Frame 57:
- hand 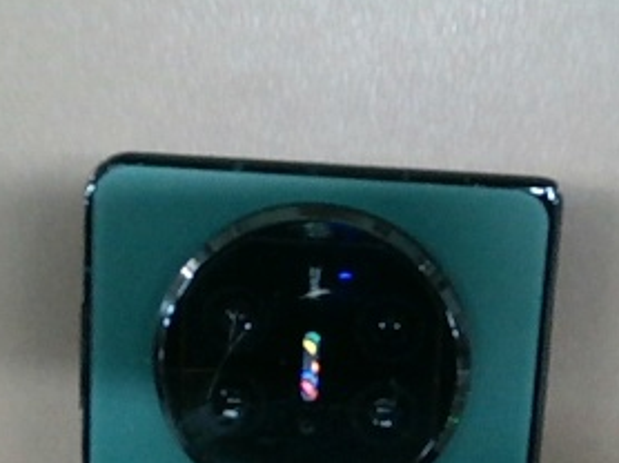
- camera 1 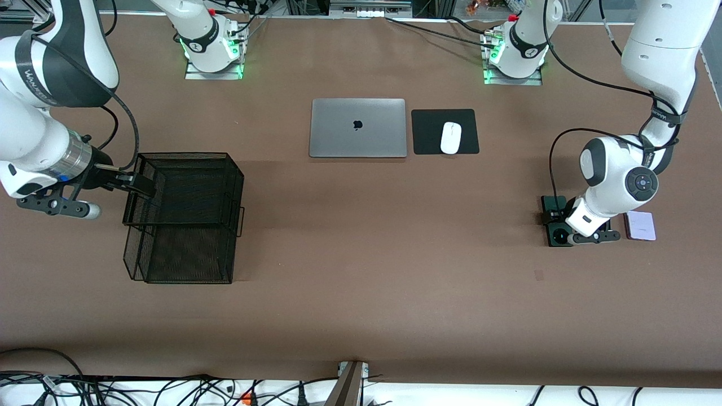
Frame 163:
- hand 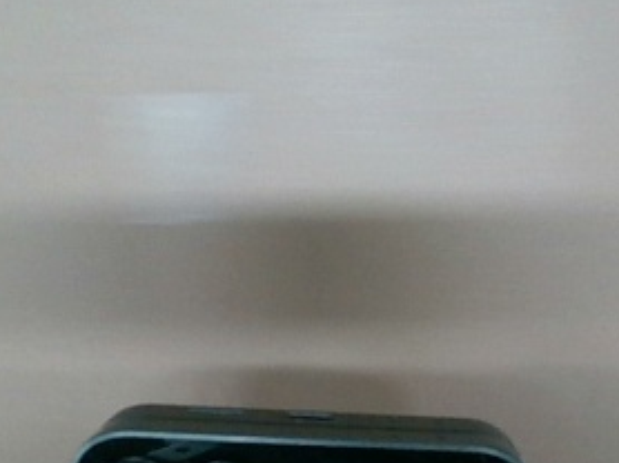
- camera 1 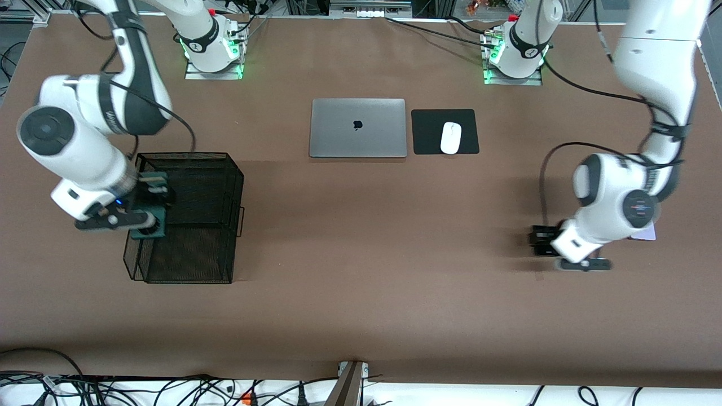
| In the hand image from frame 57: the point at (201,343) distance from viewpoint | 4.9 inches |
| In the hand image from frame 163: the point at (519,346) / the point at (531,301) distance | 0.4 inches |
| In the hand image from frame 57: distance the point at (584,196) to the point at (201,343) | 2.5 inches |
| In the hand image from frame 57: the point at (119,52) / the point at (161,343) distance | 1.8 inches |
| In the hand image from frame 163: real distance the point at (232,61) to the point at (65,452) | 4.1 inches |
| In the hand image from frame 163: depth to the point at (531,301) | 8.2 inches |
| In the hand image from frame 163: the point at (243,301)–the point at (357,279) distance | 1.1 inches |
